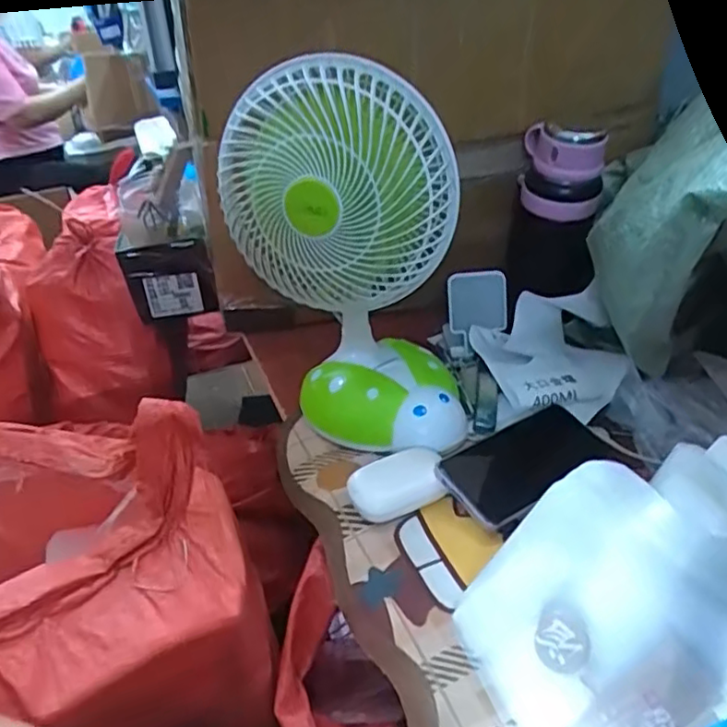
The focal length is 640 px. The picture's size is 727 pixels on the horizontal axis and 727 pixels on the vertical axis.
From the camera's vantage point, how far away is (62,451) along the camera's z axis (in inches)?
19.88

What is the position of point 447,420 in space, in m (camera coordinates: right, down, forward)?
(0.081, 0.055, 0.619)

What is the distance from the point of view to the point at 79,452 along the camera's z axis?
20.06 inches

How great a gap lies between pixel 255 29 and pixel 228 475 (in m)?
0.49

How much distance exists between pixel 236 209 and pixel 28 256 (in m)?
0.63

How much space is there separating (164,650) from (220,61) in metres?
0.51

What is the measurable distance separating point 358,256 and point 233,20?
9.64 inches

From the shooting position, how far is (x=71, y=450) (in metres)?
0.51

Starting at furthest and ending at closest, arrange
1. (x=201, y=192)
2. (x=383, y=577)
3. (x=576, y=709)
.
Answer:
(x=201, y=192) > (x=383, y=577) > (x=576, y=709)

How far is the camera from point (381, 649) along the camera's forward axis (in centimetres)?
46.0

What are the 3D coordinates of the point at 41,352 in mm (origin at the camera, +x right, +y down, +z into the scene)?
(-498, -16, 995)

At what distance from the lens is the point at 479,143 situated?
663mm

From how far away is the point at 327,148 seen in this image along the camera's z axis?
48.9 centimetres

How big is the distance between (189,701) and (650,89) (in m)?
0.79

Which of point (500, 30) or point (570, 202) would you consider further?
point (570, 202)

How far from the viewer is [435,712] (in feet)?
1.35

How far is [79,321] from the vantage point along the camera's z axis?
0.94 meters

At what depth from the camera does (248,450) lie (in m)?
0.84

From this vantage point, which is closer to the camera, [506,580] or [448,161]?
[506,580]

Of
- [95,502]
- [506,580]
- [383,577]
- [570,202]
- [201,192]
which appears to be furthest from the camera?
[201,192]

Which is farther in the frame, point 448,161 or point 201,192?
point 201,192

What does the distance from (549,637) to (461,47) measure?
0.51m

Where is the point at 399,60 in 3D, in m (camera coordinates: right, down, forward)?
(0.034, -0.292, 0.619)
